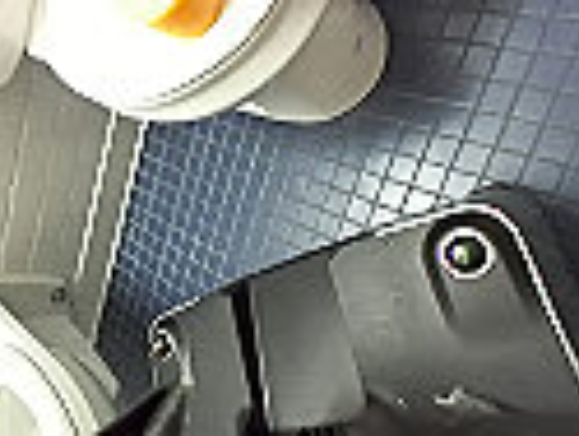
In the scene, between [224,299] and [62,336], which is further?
[62,336]

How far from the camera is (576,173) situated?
0.646 metres

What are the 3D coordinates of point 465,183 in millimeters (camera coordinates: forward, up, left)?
(724, 59, -298)

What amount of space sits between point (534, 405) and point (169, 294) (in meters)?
0.930

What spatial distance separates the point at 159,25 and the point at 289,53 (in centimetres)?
14.7

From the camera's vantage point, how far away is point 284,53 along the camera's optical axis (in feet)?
1.531

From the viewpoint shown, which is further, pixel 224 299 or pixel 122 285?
pixel 122 285

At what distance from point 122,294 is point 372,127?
939 millimetres

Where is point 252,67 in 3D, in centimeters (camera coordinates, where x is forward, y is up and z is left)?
(47.4, 17.7, 4.4)

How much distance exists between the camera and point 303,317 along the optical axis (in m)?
0.625

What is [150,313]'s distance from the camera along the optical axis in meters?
1.191

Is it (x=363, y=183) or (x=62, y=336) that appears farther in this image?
(x=62, y=336)

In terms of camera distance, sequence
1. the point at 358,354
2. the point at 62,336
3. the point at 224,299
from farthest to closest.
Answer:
the point at 62,336
the point at 224,299
the point at 358,354

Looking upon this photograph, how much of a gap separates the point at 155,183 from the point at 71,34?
0.599 metres

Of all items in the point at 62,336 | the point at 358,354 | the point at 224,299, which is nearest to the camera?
the point at 358,354

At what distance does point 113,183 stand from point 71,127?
8.65 inches

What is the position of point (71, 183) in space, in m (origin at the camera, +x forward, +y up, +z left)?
(1.086, 0.099, 0.615)

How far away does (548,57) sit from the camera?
657 millimetres

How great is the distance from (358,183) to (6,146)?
2.705 ft

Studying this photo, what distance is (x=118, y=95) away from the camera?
0.535m

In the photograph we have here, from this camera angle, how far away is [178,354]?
0.717 metres

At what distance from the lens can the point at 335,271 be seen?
552 mm

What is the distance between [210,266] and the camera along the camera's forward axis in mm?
1050
